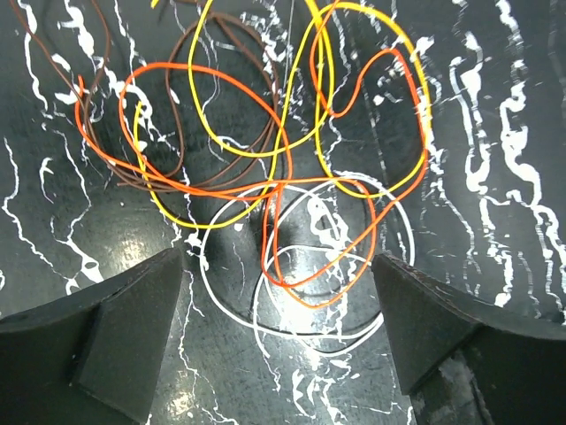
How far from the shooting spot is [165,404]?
231 millimetres

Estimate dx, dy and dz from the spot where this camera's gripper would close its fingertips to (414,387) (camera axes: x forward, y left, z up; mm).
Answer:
(-42, -43, -35)

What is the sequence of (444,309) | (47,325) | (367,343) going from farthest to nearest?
(367,343) → (444,309) → (47,325)

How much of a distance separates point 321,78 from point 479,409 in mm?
217

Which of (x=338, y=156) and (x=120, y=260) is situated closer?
(x=120, y=260)

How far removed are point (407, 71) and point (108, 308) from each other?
0.828 ft

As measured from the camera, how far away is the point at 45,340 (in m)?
0.060

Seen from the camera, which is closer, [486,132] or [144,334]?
[144,334]

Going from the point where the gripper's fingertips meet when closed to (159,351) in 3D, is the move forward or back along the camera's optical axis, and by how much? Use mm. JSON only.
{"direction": "back", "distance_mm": 29}

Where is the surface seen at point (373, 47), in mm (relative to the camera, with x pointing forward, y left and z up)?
(248, -65, 122)

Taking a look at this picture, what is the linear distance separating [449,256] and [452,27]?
0.574 feet

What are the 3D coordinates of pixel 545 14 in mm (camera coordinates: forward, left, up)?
(274, -209, 161)

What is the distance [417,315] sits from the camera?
106mm

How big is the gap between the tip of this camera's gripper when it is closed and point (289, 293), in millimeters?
94

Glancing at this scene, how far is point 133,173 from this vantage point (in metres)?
0.221

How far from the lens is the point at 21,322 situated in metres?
0.066

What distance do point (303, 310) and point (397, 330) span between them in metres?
0.129

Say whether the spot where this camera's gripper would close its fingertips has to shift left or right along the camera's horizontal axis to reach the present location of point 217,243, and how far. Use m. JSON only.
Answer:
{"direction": "left", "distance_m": 0.043}

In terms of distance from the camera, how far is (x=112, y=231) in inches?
8.66

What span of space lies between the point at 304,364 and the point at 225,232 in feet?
0.365

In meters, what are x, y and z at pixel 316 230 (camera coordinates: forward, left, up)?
(0.245, -0.023, -0.011)

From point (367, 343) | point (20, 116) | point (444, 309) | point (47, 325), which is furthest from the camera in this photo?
point (367, 343)

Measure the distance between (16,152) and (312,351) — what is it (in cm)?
23.3

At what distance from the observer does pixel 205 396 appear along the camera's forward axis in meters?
0.235

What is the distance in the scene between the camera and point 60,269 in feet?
0.706

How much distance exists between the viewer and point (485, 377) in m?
0.072
